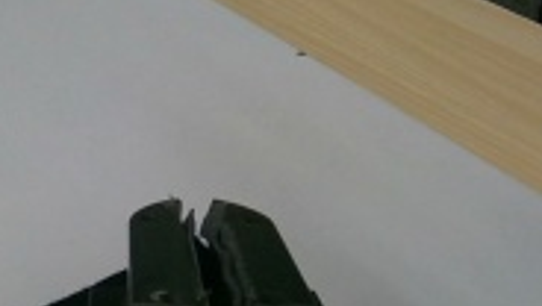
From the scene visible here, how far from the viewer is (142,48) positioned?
295 mm

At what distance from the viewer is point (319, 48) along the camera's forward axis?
12.73 inches

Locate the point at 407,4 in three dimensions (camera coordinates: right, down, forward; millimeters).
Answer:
(64, -72, 340)

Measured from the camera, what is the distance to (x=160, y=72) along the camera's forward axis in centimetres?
28.5

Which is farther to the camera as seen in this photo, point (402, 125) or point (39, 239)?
point (402, 125)

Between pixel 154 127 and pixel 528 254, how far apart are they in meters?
0.142

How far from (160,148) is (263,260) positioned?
6.85 inches

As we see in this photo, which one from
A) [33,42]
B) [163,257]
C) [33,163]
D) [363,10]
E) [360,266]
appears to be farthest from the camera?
[363,10]

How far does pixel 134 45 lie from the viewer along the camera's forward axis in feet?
0.974

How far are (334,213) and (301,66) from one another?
0.076 meters

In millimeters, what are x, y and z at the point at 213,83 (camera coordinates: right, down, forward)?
(-25, -30, 279)

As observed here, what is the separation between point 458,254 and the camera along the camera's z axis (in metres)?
0.227

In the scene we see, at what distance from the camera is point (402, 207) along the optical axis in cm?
23.8

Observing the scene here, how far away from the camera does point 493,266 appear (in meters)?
0.224

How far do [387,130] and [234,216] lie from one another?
0.159m

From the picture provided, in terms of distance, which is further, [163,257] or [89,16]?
[89,16]

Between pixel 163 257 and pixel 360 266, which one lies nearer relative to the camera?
pixel 163 257

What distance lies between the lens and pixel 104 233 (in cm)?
23.2

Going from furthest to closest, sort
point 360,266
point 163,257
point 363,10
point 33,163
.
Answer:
point 363,10, point 33,163, point 360,266, point 163,257

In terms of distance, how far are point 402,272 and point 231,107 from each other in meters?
0.096

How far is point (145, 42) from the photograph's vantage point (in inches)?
11.70

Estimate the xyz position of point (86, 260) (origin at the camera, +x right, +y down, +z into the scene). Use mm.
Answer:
(-67, 39, 225)

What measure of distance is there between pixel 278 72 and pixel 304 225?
7.7 centimetres
